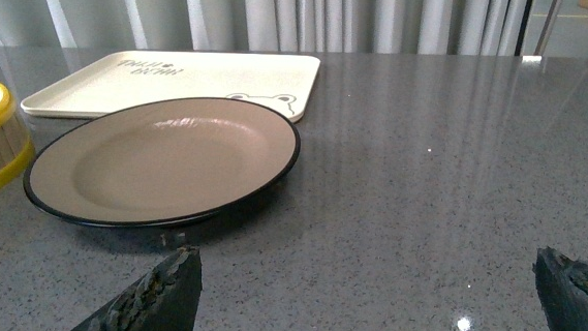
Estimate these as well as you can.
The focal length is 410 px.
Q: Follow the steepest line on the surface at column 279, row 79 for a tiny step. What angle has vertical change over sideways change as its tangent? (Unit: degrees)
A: approx. 1 degree
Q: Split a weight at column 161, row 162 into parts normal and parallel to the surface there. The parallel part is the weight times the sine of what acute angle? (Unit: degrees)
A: approx. 5 degrees
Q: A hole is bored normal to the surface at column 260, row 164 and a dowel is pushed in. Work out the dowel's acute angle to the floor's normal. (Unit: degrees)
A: approx. 30 degrees
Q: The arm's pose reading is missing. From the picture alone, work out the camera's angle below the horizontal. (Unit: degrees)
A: approx. 30 degrees
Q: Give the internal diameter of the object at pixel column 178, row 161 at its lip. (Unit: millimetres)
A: approx. 203 mm
